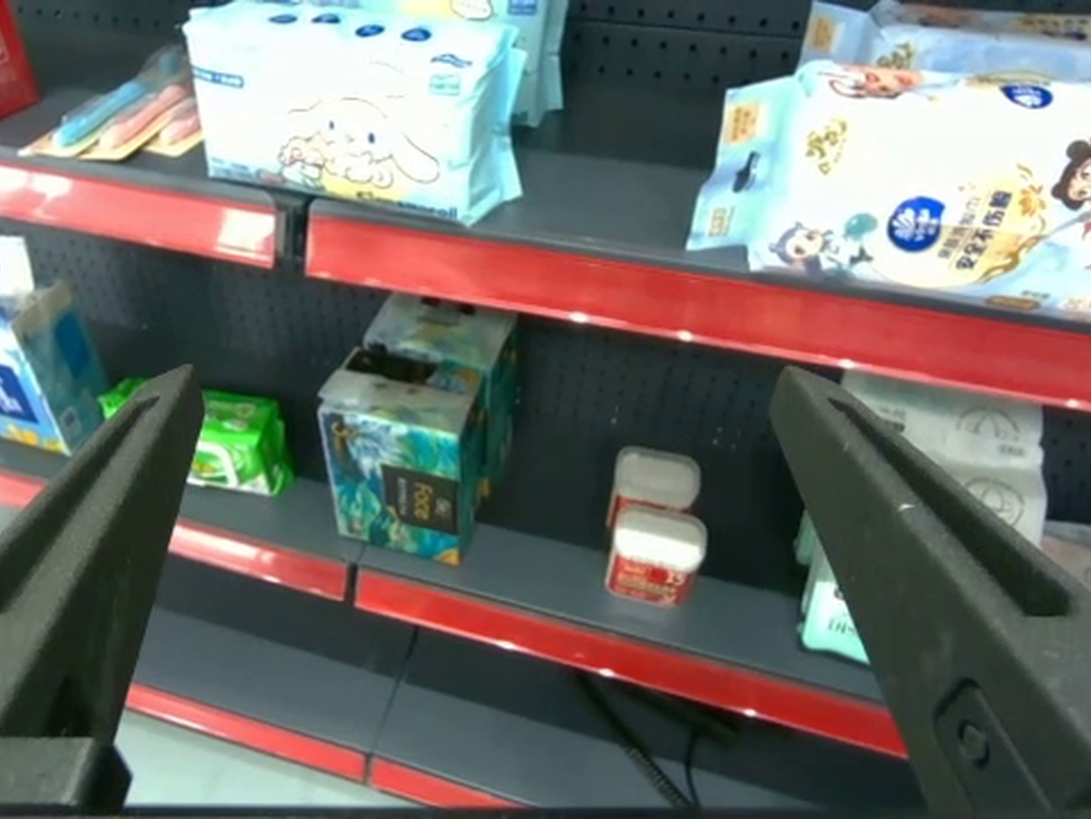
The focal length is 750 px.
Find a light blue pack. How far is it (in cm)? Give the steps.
Pixel: (369, 121)
Edge pixels: (198, 95), (508, 126)
Size in pixels = sqrt((508 - 198)^2 + (126 - 95)^2) = 312 px
Real size: about 20.3 cm
Depth = focal length * real size / size in pixels = 750 * 20.3 / 312 = 48.8 cm
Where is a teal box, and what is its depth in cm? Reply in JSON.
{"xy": [398, 408], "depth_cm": 65.1}
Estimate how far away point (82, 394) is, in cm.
83.0
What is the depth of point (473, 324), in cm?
74.3
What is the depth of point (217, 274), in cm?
90.0
